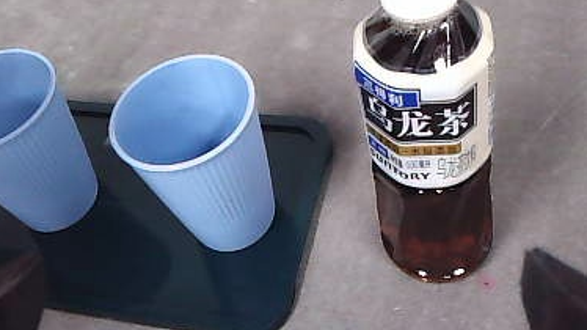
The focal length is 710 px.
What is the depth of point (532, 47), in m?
0.50
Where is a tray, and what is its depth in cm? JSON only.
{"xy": [129, 264], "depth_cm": 44.7}
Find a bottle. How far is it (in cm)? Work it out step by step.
Position in the image: (424, 47)
Opposite edges: (364, 112), (491, 109)
Size in the image = sqrt((491 - 364)^2 + (112 - 109)^2) = 127 px
Physical size: about 5.4 cm
Distance = focal length * physical size / size in the image = 710 * 5.4 / 127 = 30.2 cm
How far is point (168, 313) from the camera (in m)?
0.42
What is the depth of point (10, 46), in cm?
62.0
